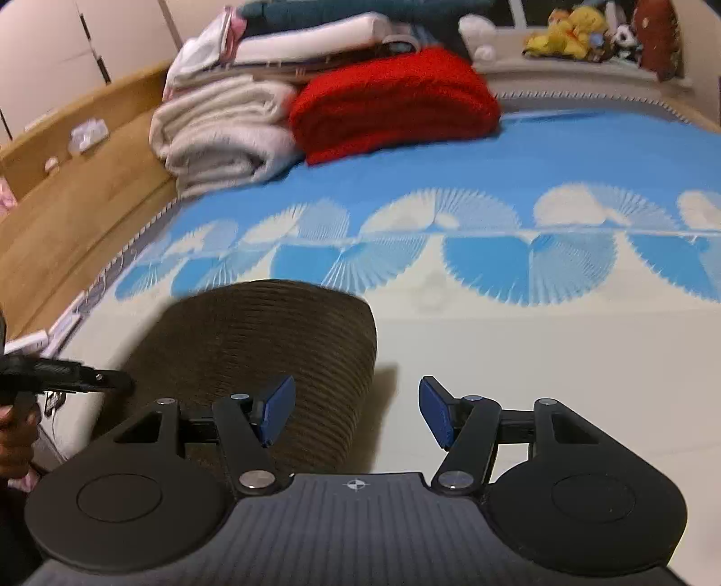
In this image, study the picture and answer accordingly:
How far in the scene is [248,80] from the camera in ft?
2.79

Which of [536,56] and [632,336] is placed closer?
[632,336]

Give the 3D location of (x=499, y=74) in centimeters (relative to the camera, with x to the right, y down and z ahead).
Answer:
(55.4, -92.5, 103.8)

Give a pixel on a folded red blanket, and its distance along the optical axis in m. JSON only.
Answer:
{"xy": [392, 104], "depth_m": 0.777}

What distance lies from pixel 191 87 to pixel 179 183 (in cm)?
38.9

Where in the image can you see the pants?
(266, 338)

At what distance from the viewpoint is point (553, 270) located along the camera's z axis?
0.42 meters

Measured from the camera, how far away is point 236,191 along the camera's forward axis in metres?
1.07

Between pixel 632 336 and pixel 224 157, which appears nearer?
pixel 632 336

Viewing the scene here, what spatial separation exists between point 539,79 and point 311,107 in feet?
3.10

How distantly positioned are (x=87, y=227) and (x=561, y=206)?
1363 mm

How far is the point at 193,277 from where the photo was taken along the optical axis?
0.71 metres

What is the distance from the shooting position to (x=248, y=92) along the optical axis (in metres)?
0.86

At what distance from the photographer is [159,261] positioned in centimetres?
86.7

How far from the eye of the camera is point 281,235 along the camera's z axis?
715 millimetres

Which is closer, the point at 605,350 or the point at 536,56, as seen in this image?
the point at 605,350

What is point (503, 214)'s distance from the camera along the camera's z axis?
0.54 meters

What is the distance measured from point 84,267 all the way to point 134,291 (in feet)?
1.11

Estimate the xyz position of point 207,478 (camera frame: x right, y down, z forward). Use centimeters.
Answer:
(-3.0, 3.4, 5.4)
